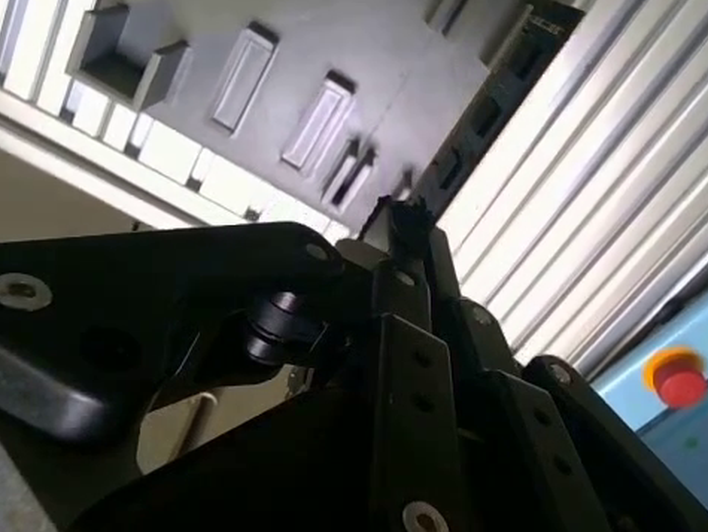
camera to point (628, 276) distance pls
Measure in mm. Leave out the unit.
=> 368
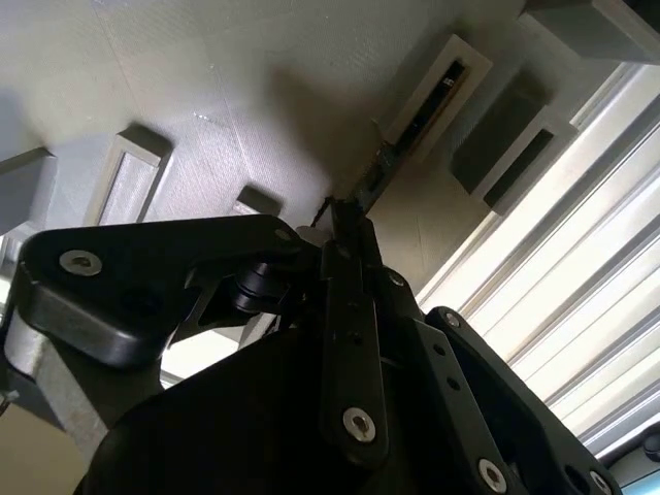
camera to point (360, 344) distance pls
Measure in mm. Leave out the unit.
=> 81
